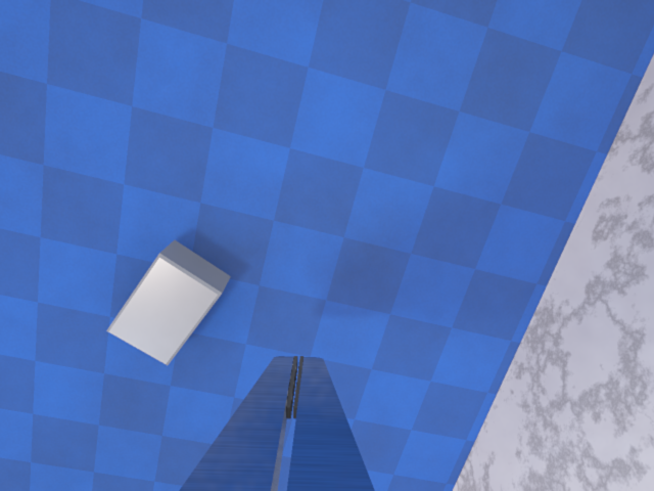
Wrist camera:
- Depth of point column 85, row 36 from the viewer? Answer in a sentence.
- That's 14.5 cm.
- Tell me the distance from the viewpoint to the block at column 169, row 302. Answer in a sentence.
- That's 15.8 cm.
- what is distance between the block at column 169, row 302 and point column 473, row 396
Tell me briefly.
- approx 15.2 cm
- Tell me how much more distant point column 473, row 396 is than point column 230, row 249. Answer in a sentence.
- Point column 473, row 396 sits 2.8 cm further back.
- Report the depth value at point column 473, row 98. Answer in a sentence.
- It's 15.4 cm away.
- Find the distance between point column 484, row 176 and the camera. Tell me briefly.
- Estimated at 16.4 cm.
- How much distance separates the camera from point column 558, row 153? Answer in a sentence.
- It's 16.2 cm away.
